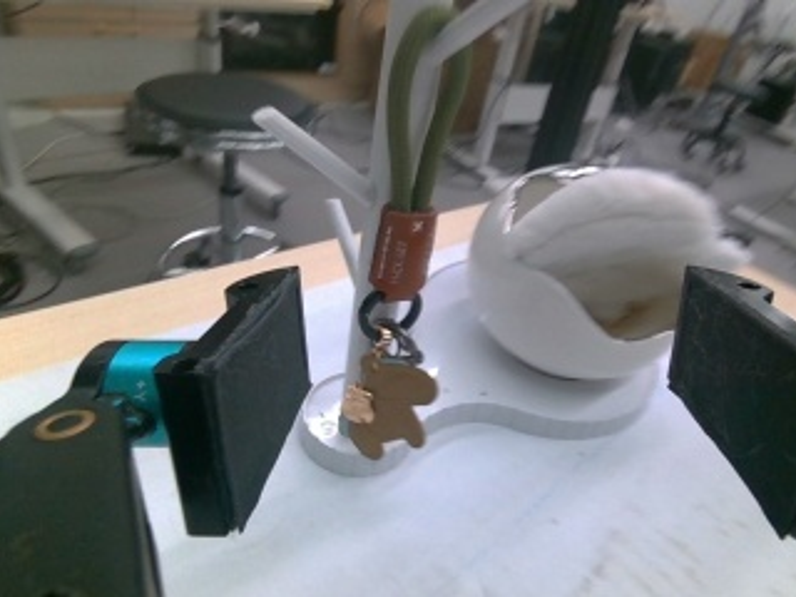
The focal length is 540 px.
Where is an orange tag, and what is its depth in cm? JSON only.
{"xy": [404, 235], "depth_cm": 19.3}
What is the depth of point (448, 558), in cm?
23.5
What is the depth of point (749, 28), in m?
3.55
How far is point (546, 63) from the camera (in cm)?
227.1
